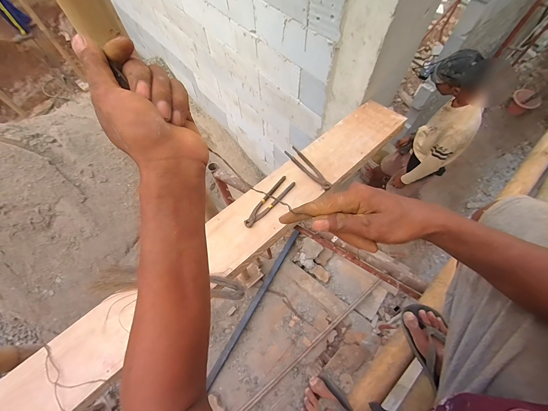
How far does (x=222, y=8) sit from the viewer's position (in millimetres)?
1637

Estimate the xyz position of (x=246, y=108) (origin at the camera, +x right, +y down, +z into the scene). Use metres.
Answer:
(-0.248, -0.868, 2.288)

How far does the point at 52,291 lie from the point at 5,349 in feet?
5.20

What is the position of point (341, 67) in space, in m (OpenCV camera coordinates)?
(0.281, -0.575, 1.065)

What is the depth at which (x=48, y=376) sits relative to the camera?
2.133 ft

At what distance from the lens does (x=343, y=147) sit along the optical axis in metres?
1.02

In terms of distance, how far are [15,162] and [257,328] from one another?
97.82 inches

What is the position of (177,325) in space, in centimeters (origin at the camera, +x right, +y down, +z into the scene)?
(-9.2, 11.5, 24.4)

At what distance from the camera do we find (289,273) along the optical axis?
2.70 m

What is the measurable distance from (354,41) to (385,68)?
6.84 inches

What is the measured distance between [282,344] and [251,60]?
244.4 cm

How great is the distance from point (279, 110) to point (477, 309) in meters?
1.69

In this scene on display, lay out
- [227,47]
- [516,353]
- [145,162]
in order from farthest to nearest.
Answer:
[227,47]
[516,353]
[145,162]

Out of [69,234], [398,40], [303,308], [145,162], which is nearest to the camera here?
[145,162]

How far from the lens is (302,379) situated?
2.33 m

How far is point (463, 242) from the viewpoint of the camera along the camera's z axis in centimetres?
29.2

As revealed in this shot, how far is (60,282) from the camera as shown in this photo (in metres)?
2.10

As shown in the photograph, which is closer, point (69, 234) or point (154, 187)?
point (154, 187)

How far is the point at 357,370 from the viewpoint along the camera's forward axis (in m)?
2.31

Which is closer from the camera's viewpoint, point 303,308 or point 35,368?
point 35,368

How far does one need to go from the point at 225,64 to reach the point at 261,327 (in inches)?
94.26

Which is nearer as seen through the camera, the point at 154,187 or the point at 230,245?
the point at 154,187

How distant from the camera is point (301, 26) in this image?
1.21 meters
